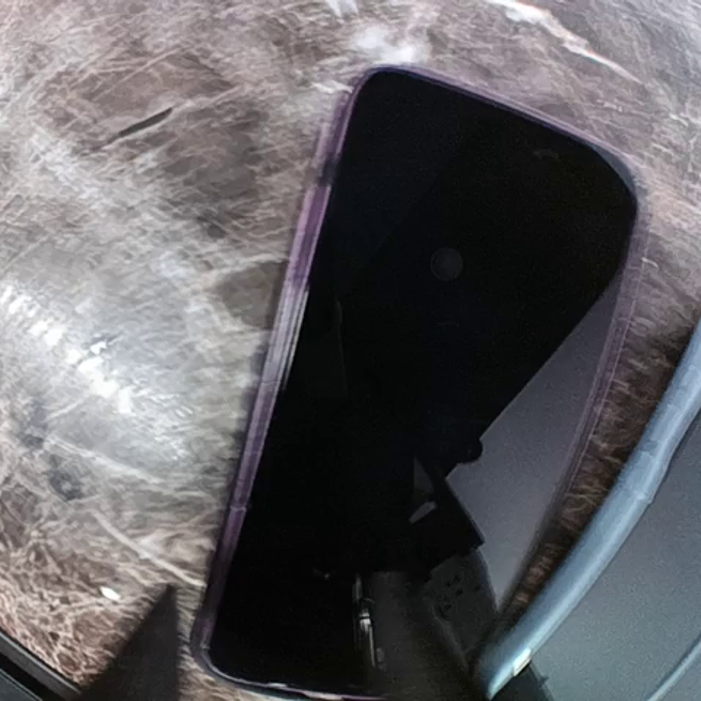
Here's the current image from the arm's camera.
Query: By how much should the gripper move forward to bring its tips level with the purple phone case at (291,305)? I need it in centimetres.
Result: 4.2 cm
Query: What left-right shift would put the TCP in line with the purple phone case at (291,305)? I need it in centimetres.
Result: 0.2 cm right
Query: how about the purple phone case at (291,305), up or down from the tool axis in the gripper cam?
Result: Up
